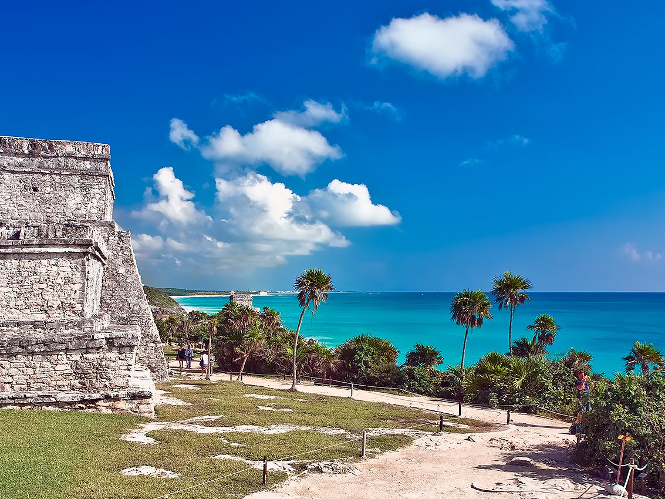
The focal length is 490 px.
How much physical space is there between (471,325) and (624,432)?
65.5 feet

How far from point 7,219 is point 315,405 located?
1310cm

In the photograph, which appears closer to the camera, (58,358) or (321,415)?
(58,358)

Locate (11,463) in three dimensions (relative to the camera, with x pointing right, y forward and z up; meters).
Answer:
(-5.16, 7.44, -3.44)

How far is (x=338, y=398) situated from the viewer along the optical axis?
19297 millimetres

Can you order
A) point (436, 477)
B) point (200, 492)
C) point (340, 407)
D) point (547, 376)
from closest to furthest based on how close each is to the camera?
1. point (200, 492)
2. point (436, 477)
3. point (340, 407)
4. point (547, 376)

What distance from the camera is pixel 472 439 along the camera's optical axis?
12485 mm

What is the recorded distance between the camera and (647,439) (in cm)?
954

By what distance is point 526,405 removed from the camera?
729 inches

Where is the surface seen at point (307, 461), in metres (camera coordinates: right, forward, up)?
(-0.49, 9.18, -4.07)

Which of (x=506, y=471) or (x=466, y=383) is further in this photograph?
(x=466, y=383)

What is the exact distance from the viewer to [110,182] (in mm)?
19522

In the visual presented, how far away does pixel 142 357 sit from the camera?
18.0 metres

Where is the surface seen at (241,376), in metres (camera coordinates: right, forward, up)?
(-4.50, 23.64, -6.28)

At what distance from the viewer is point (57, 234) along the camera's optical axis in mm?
13414

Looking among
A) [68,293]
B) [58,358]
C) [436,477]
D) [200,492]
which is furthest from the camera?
[68,293]

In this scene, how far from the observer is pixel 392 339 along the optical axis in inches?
3086

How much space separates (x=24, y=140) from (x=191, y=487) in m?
16.2

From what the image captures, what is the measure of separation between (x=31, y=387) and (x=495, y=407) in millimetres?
15840

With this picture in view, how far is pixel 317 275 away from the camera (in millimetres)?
25693

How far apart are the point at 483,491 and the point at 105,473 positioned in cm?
647

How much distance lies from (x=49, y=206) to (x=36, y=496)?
1439 cm
